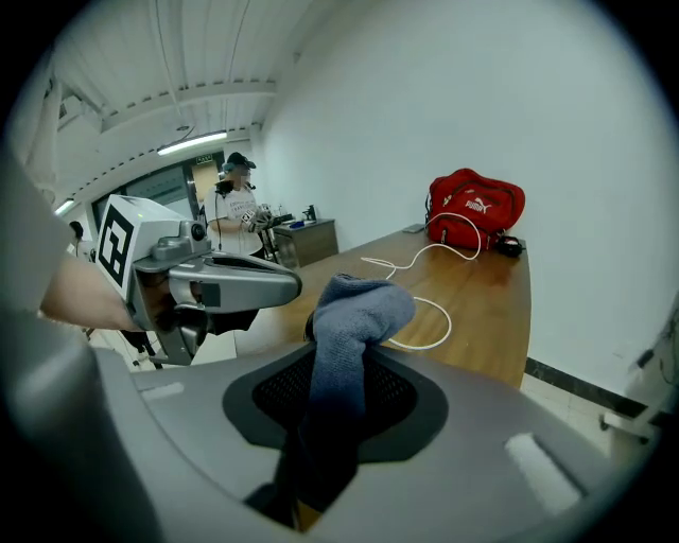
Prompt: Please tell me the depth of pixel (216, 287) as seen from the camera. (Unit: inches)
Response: Around 4.0 in

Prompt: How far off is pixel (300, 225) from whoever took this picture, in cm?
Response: Around 157.6 cm

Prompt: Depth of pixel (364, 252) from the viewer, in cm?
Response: Around 60.8 cm

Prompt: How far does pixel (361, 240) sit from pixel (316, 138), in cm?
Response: Around 117.2 cm

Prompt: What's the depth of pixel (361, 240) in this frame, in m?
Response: Around 1.409 m

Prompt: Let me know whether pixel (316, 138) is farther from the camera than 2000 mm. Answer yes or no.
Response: No

